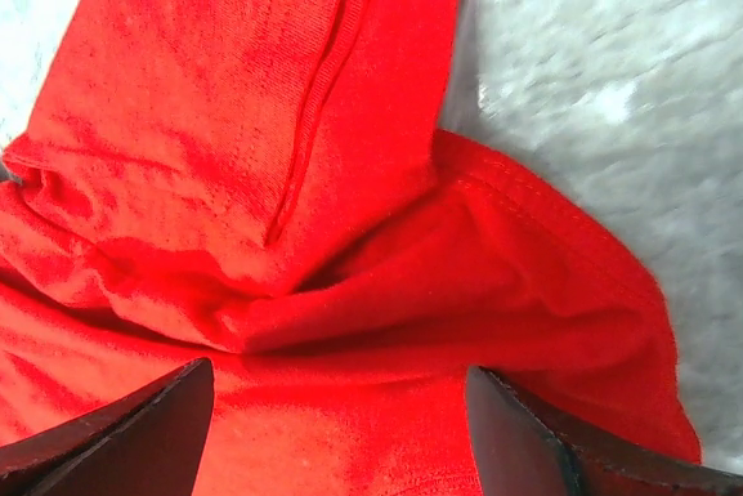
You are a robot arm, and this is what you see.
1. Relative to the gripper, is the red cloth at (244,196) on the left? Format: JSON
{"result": true}
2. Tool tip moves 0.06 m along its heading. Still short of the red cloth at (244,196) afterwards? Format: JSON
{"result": false}
